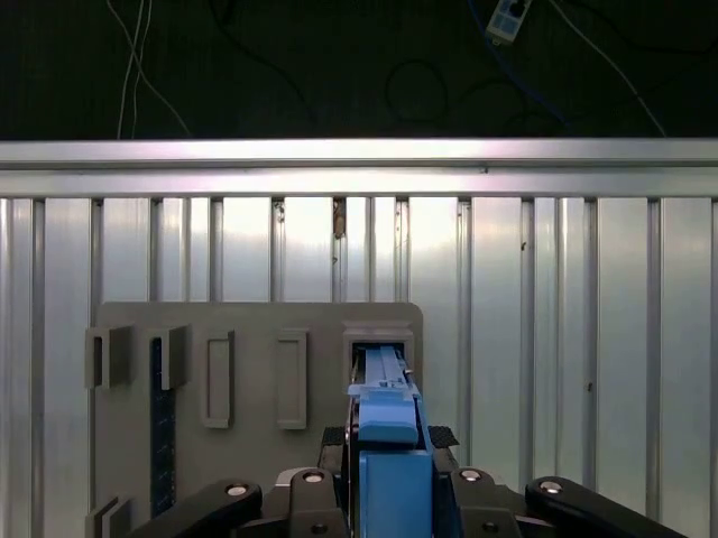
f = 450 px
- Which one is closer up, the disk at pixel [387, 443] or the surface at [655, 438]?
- The disk at pixel [387, 443].
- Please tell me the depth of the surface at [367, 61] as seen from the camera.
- 110.4 cm.
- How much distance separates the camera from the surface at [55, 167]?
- 29.3 cm.
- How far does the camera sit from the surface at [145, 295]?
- 28.9 cm.
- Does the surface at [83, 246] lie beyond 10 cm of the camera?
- Yes.
